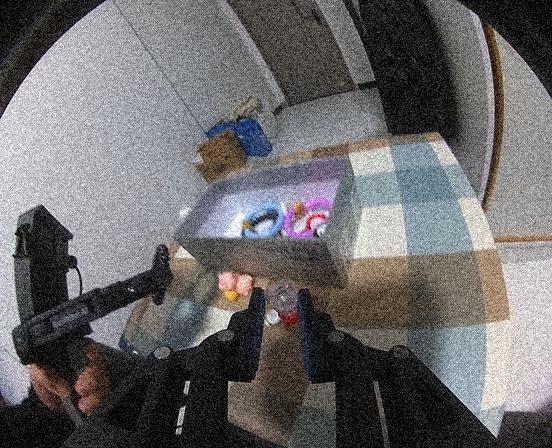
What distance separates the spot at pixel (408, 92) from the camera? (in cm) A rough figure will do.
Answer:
30 cm.
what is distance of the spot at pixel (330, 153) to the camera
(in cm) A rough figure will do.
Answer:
31 cm.
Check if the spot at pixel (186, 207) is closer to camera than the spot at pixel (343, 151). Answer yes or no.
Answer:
No.
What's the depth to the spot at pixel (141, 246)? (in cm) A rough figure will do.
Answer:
92 cm.
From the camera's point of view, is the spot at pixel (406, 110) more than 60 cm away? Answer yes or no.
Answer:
No.
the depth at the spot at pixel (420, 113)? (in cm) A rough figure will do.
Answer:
31 cm.
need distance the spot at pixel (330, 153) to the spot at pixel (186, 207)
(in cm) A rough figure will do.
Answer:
106 cm.
